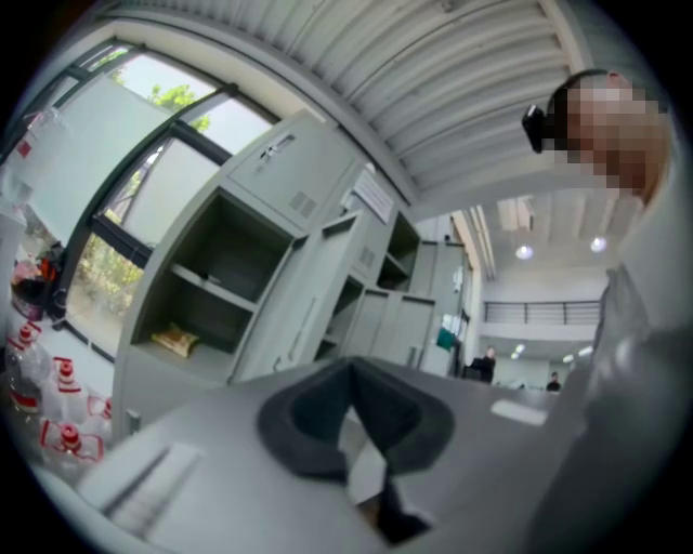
**Which one is farther, camera-wise: the spot at column 458, row 288 or the spot at column 374, row 292?
1: the spot at column 374, row 292
2: the spot at column 458, row 288**
2

**What's the distance to the spot at column 212, row 161 from the camera position?
1: 32.4 in
2: 121.7 in
3: 16.7 in
4: 62.7 in**
1

**Need to know if the spot at column 465, row 186 is further from the camera than the spot at column 247, row 229.
1: Yes
2: No**
1

**Who's farther from the camera here, the spot at column 318, row 254 or the spot at column 272, row 322?
1: the spot at column 318, row 254
2: the spot at column 272, row 322**
1

**Give the 3D distance separating the spot at column 374, row 292 and the spot at column 212, row 161.
1: 220.5 in
2: 55.5 in
3: 27.8 in
4: 110.6 in**
2

**Q: distance between the spot at column 247, row 229 and the spot at column 465, row 186?
1: 69.0 in
2: 22.2 in
3: 121.9 in
4: 39.1 in**
1

